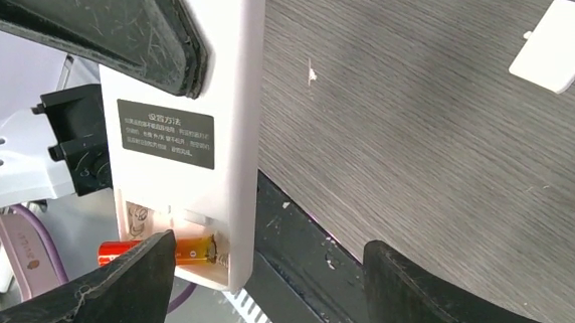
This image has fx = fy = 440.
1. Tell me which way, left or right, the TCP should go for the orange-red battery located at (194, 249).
Left
